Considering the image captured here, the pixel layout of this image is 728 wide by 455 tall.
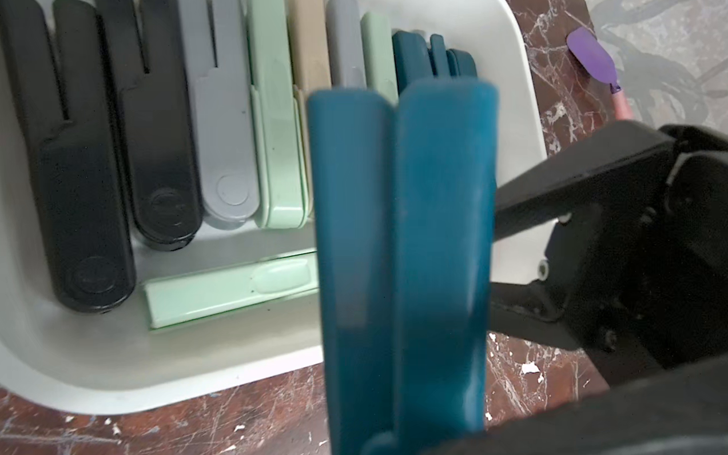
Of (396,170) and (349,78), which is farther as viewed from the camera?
(349,78)

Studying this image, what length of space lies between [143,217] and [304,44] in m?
0.142

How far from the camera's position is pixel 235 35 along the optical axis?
25.2 cm

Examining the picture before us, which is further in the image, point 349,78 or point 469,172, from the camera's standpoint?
point 349,78

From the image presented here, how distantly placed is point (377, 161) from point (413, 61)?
0.921 ft

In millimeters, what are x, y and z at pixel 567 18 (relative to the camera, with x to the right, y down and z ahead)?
(293, -278, 549)

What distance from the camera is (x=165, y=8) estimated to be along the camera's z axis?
23.5 centimetres

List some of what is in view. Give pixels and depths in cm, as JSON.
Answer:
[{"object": "white storage box", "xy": [97, 388], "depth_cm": 14.7}, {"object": "dark teal pruning pliers", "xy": [393, 224], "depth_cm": 6.6}]

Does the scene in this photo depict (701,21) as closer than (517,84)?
No

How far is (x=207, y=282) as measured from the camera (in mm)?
204

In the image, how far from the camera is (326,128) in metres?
0.067

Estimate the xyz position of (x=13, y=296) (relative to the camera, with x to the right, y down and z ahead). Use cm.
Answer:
(-13.0, 2.5, 15.8)

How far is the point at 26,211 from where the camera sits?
7.44 inches

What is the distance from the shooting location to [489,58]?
0.360m

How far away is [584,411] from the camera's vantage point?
1.90 inches

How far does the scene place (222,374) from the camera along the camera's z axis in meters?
0.166

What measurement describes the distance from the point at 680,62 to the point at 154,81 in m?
0.688

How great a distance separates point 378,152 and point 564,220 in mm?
72
